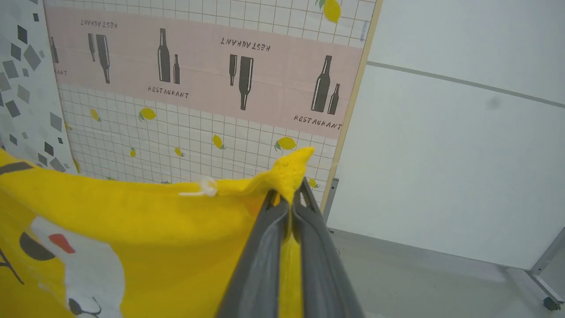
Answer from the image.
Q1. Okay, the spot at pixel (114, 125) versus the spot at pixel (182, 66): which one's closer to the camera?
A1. the spot at pixel (182, 66)

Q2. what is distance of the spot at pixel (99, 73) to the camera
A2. about 855 millimeters

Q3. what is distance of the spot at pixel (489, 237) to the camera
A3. about 1012 millimeters

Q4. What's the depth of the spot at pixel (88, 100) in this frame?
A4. about 913 millimeters

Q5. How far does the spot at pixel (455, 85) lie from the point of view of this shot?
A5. about 818 millimeters

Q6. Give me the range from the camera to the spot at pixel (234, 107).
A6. about 814 millimeters

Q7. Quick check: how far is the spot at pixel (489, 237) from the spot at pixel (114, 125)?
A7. about 1803 millimeters

